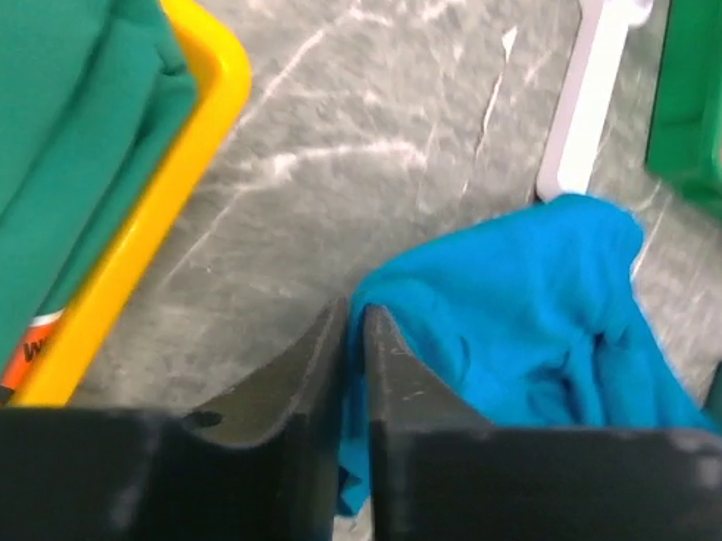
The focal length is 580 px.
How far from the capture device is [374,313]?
0.433 feet

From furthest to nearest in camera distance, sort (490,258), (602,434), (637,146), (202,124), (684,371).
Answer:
(684,371) > (637,146) > (490,258) > (202,124) > (602,434)

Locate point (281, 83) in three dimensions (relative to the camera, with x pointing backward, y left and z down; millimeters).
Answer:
(-276, 38, -91)

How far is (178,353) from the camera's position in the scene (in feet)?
0.830

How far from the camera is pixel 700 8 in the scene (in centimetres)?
44.6

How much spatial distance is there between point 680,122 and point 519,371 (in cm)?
26.4

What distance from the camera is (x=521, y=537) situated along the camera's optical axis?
30mm

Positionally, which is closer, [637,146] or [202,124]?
[202,124]

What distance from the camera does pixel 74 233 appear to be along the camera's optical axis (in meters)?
0.169

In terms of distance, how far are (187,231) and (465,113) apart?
0.184 m

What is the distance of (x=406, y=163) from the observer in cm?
32.1

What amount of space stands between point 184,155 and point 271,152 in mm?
88

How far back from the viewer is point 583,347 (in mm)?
348

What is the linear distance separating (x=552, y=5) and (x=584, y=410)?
0.901 feet

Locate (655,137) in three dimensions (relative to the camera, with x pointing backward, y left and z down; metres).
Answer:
(-0.454, -0.239, -0.108)

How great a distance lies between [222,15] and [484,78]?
0.557 feet

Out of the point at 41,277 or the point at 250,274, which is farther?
the point at 250,274

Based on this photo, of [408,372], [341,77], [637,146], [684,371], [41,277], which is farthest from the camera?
[684,371]

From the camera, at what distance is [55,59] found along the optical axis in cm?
15.4

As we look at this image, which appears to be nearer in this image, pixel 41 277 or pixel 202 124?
pixel 41 277

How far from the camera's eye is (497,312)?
11.15 inches

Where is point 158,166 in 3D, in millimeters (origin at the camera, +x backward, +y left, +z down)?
(-188, 66, -34)

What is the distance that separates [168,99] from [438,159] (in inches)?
7.18
